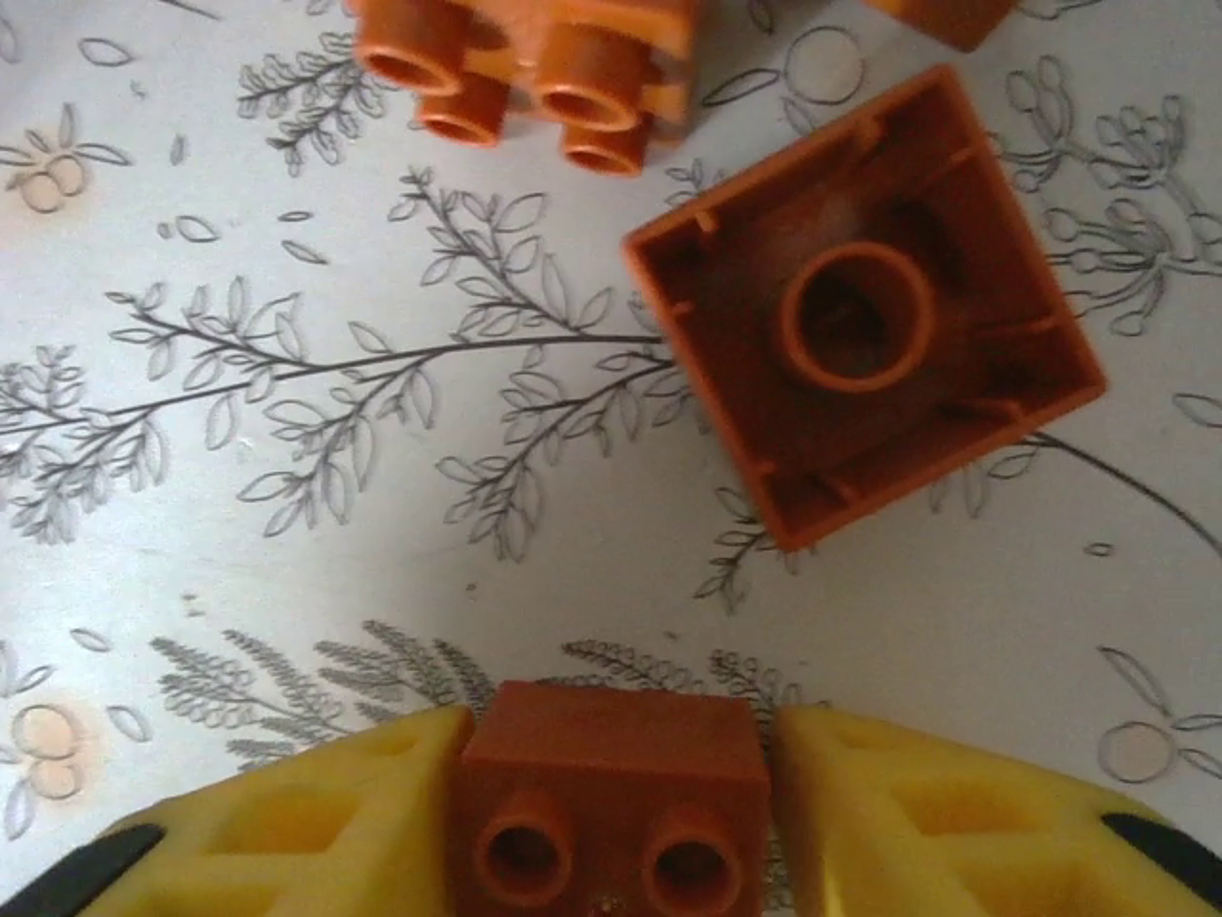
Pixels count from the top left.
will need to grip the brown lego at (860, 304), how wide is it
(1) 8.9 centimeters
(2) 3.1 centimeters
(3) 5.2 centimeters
2
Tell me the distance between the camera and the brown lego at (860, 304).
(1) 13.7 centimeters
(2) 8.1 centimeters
2
